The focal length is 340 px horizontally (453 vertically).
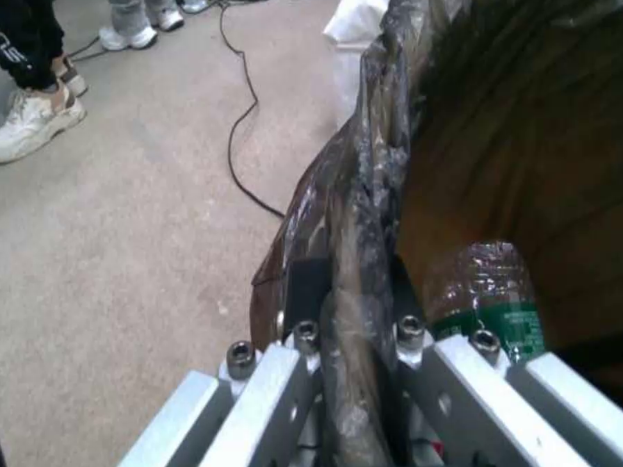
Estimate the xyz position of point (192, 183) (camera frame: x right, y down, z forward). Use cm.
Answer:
(-31.8, -10.1, 91.2)

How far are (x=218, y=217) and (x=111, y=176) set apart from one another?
1.241 feet

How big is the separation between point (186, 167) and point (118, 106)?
1.535ft

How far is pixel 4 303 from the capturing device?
0.72 meters

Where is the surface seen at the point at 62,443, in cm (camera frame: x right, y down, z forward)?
(-39.8, 25.2, 53.9)

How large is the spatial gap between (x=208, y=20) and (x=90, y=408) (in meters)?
1.47

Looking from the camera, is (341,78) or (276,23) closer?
(341,78)

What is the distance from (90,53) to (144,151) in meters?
0.82

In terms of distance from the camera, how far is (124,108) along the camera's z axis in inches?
46.83

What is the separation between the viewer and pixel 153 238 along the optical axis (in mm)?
801

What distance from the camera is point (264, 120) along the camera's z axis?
106.2 cm

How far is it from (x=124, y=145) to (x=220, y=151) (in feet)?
1.06

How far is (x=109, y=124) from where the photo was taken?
3.735 feet

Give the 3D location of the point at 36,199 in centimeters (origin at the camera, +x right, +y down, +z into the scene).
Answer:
(-75.4, -7.1, 92.5)

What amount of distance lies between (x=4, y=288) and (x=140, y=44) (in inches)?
41.27

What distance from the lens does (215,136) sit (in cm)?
103.8

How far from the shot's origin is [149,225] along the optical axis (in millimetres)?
828

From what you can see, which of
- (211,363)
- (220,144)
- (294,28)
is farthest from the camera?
(294,28)

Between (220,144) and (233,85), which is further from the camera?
(233,85)

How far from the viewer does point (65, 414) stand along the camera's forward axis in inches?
22.30

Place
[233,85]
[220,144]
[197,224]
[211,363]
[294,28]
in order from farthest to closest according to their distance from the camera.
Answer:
[294,28], [233,85], [220,144], [197,224], [211,363]

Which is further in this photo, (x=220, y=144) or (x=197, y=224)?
(x=220, y=144)

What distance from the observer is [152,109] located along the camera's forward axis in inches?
46.19
